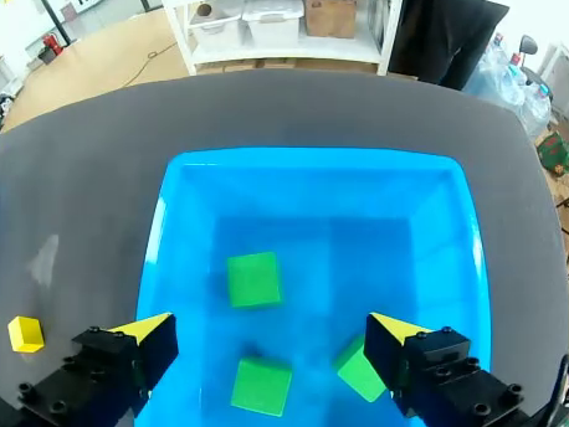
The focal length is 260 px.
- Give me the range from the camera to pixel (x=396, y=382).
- roughly 7.8 centimeters
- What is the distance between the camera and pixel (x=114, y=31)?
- roughly 205.4 centimeters
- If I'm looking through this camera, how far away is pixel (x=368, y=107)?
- roughly 24.1 centimeters
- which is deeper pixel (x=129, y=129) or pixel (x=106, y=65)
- pixel (x=106, y=65)
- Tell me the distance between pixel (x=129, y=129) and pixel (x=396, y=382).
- roughly 32.7 centimeters
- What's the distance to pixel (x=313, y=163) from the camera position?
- roughly 13.1 centimeters
